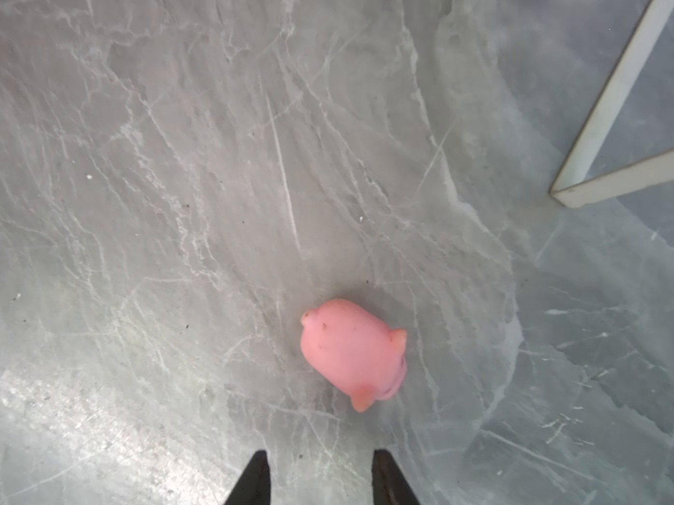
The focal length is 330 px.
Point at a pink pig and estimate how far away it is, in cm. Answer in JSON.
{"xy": [350, 345], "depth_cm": 12.0}
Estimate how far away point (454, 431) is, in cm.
15.0
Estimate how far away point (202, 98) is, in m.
0.141
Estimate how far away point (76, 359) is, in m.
0.132
